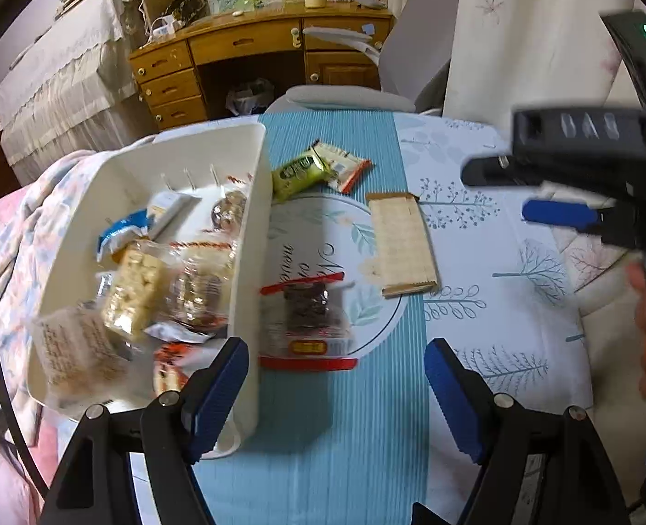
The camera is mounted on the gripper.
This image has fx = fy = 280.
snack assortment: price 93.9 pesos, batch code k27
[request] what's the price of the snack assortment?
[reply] 93.9 pesos
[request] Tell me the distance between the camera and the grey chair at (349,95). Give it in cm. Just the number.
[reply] 43.4
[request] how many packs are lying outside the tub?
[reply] four
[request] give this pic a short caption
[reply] sorting packets with a white tray
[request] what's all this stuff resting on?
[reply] a table with a leaf-print cloth
